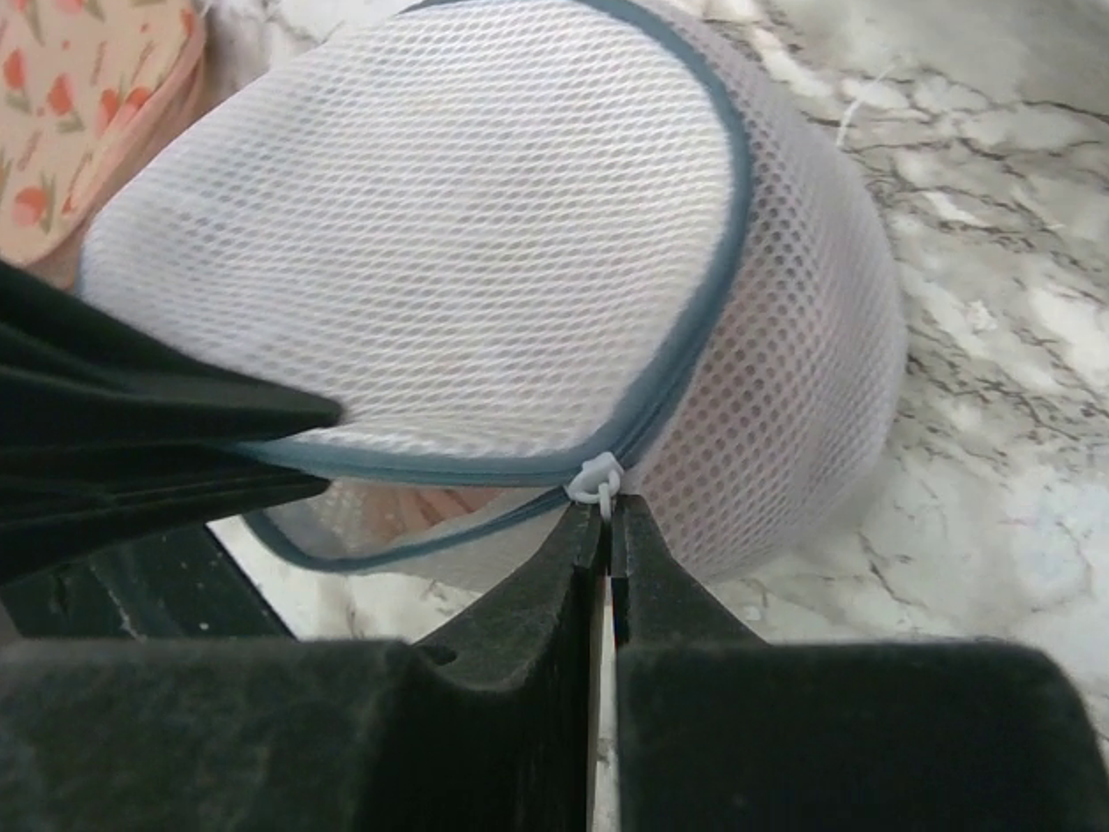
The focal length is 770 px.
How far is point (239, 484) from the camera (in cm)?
13.3
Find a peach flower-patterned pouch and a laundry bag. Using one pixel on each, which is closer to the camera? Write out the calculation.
Peach flower-patterned pouch: pixel (43, 71), depth ≈ 39.2 cm
Laundry bag: pixel (511, 226), depth ≈ 15.9 cm
Depths: 15.9 < 39.2
Answer: laundry bag
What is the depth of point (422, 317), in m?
0.152
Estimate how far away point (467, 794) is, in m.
0.048
